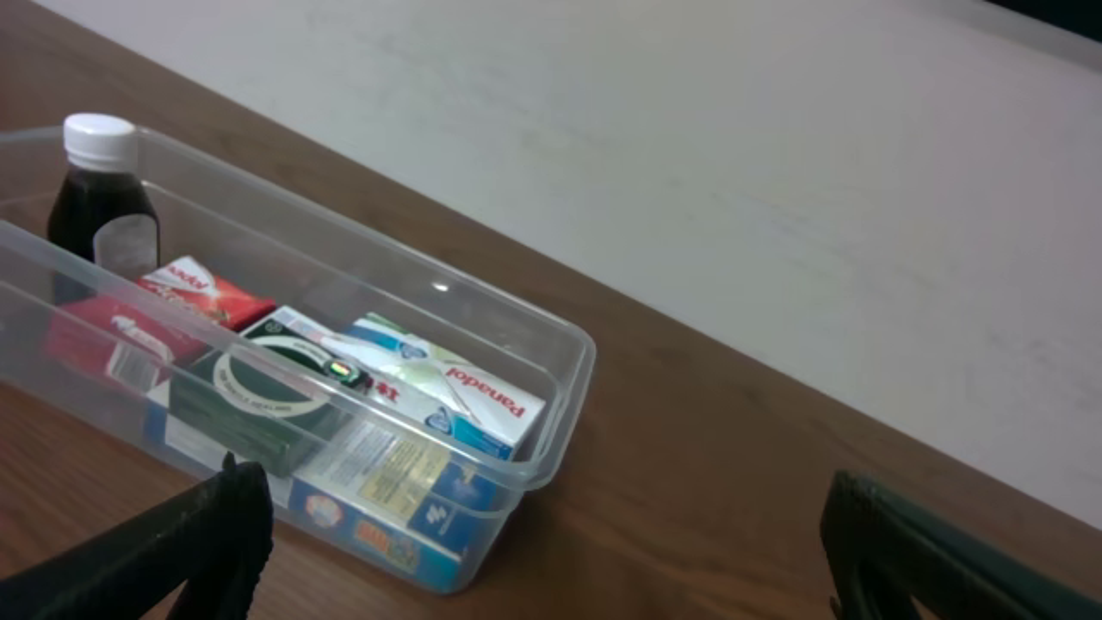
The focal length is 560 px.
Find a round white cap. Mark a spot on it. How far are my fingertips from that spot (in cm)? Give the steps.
Where the fingertips would meet: pixel (544, 512), depth ≈ 9.5 cm
Round white cap: pixel (100, 145), depth ≈ 28.5 cm
Forward = object depth - fingertip depth = 28.5 - 9.5 = 19.0 cm
Right of the fingertips ≈ -23.0 cm
Down from the fingertips ≈ -11.8 cm
Distance = sqrt(forward^2 + right^2 + down^2) = sqrt(19.0^2 + (-23.0)^2 + (-11.8)^2) = 32.1 cm
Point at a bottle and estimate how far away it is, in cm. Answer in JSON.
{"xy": [105, 226], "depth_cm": 30.1}
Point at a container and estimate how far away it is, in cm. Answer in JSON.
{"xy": [312, 260], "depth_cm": 35.4}
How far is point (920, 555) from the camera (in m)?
0.07
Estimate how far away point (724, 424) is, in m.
0.48
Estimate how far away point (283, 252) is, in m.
0.36
